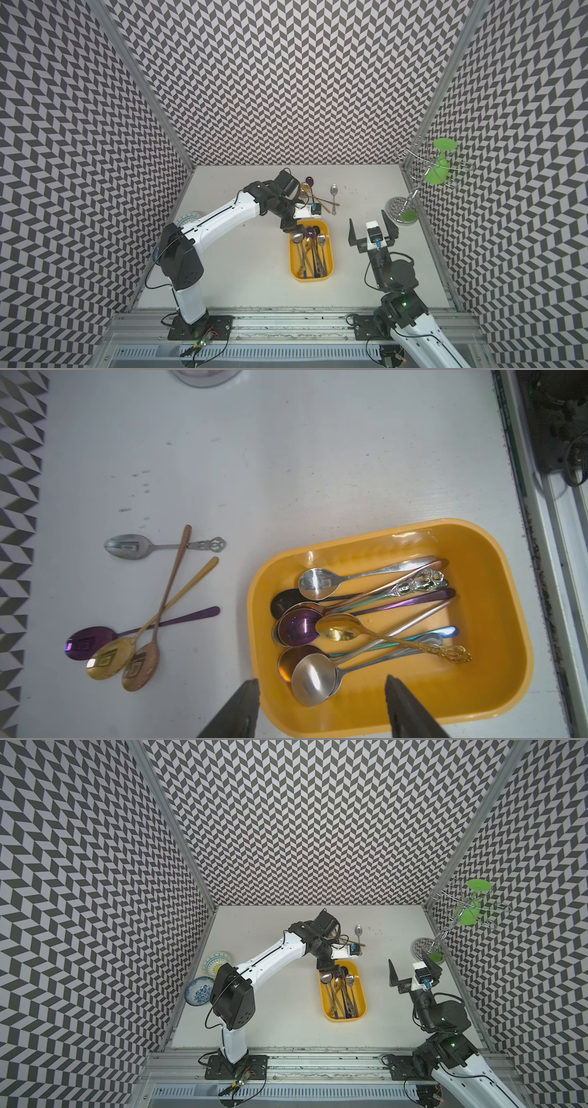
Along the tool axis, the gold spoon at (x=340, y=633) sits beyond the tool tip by 11.0cm.
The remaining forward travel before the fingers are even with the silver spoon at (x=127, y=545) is 21.1cm.
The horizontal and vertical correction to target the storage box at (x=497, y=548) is 16.8cm to the right and 1.8cm up.
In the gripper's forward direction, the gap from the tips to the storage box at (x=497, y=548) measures 10.6cm.
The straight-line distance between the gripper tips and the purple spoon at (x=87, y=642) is 35.5cm.
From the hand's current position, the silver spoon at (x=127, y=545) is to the left.
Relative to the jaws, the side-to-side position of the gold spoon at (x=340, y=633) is 3.7cm to the right.
